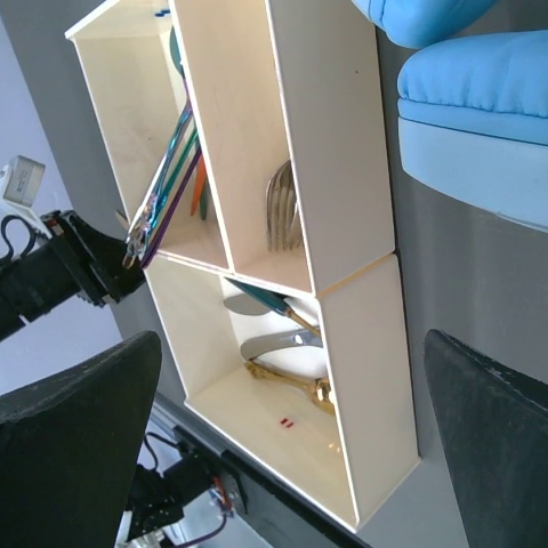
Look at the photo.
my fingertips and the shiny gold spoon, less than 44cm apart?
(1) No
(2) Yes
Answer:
2
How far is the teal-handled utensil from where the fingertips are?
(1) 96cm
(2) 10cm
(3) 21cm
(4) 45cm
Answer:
3
